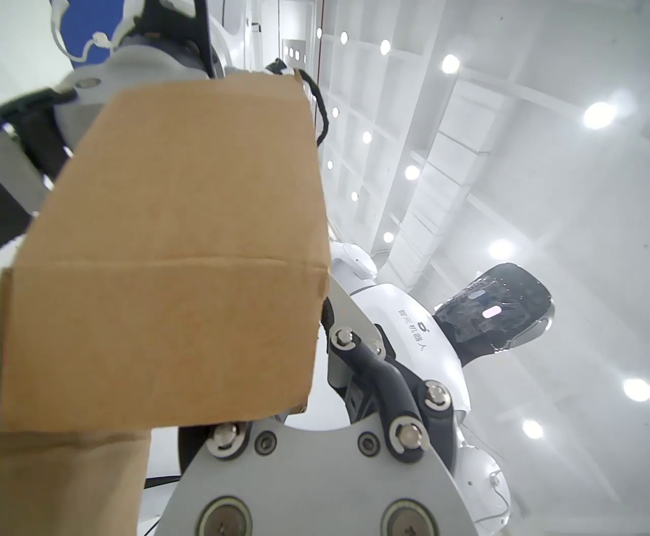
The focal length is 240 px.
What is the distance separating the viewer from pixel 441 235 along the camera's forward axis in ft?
14.036

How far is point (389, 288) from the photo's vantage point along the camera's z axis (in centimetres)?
49.4

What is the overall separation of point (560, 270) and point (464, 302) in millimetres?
3668

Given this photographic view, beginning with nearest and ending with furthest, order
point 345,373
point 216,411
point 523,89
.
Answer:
point 216,411 < point 345,373 < point 523,89

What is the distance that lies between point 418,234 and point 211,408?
198.21 inches

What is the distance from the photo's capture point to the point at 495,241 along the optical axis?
3640 millimetres

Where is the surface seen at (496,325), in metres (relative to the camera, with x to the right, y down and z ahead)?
(0.370, 0.105, 0.486)

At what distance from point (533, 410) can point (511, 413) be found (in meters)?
0.374

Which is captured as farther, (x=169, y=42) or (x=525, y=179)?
(x=525, y=179)

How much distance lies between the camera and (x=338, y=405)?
1.228 ft

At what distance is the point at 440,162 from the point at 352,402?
501.0cm

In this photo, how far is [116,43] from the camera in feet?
0.443

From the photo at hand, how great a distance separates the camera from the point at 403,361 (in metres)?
0.380

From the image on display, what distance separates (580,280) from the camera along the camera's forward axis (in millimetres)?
2725

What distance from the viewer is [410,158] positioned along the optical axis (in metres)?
4.495

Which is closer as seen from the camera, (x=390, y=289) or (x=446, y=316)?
(x=390, y=289)

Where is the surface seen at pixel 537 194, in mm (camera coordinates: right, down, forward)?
(2998, -1087, 3122)

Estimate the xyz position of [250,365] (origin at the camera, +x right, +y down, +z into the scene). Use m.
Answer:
(-0.017, 0.023, 0.061)

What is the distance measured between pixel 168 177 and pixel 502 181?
4.671 metres

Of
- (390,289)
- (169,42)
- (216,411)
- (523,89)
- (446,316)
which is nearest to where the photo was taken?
(216,411)

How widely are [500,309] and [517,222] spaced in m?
3.952

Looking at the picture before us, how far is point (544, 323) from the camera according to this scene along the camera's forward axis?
1.574ft

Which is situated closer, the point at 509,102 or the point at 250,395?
the point at 250,395
